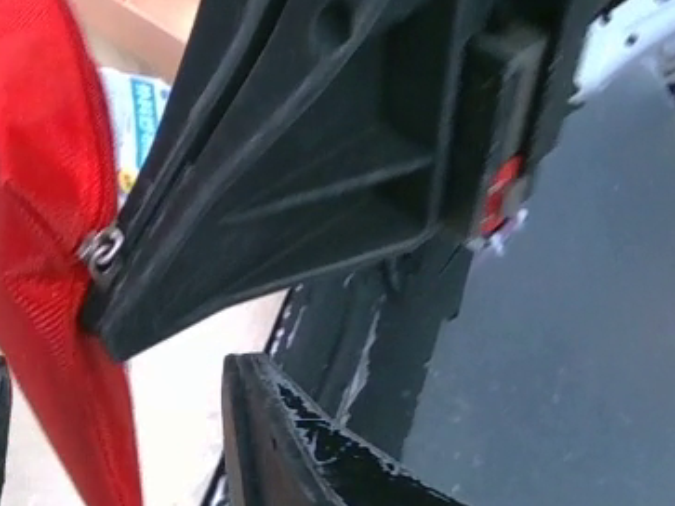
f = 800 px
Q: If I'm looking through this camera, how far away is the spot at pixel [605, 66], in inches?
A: roughly 19.7 inches
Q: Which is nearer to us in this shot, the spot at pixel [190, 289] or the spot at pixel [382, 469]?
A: the spot at pixel [382, 469]
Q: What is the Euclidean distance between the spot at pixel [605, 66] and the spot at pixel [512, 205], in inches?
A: roughly 13.5 inches
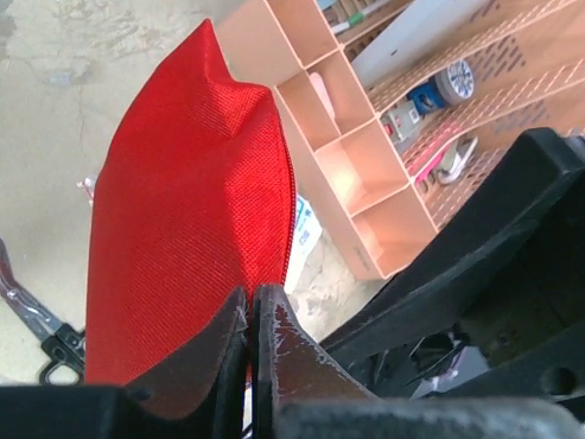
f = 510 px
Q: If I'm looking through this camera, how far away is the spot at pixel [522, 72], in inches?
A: roughly 26.0 inches
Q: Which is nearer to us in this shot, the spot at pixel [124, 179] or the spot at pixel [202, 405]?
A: the spot at pixel [202, 405]
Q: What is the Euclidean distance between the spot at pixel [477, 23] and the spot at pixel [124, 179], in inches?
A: roughly 21.9 inches
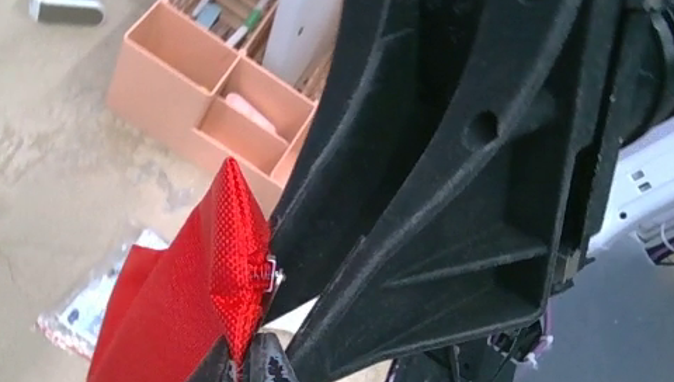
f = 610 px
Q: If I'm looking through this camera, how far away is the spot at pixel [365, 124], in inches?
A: roughly 7.1 inches
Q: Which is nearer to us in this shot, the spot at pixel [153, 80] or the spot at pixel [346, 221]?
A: the spot at pixel [346, 221]
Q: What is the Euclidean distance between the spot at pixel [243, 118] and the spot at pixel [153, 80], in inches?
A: roughly 3.3 inches
